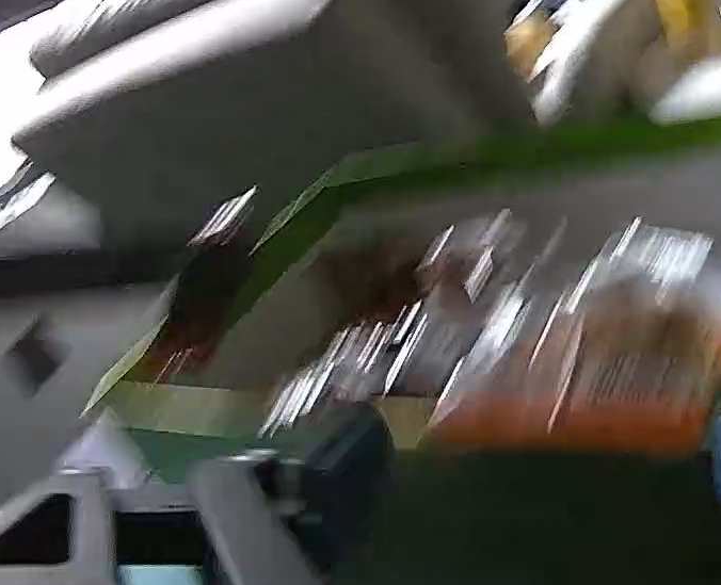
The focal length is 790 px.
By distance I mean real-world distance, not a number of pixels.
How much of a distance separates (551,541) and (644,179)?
0.675ft

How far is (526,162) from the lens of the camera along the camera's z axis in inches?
15.12

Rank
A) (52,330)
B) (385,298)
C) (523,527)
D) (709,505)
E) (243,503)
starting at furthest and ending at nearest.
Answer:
1. (52,330)
2. (385,298)
3. (523,527)
4. (709,505)
5. (243,503)

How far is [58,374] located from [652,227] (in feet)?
3.763

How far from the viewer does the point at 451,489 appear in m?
0.220

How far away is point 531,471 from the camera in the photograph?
197mm

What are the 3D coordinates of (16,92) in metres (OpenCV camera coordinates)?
(-0.665, -0.352, 1.364)

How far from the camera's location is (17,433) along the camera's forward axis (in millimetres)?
1216

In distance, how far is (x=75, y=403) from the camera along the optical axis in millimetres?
1307

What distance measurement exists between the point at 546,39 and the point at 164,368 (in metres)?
1.076

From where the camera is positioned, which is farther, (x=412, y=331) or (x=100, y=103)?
(x=100, y=103)

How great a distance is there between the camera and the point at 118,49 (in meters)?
0.785

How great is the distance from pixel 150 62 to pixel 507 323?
0.526 meters

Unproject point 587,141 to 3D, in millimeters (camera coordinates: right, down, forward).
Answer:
(106, -72, 360)

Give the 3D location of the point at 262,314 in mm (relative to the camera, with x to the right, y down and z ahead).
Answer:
(-50, 11, 400)

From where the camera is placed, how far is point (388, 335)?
1.141 ft

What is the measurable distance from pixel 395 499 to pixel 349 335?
5.27 inches

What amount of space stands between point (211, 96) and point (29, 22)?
2.923 feet

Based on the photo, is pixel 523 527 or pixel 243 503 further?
pixel 523 527

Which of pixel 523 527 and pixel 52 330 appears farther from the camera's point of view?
pixel 52 330

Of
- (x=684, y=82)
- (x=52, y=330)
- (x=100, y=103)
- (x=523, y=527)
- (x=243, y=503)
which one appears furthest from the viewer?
(x=52, y=330)

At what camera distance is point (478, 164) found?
0.400m

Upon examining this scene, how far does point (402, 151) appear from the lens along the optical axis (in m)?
0.703
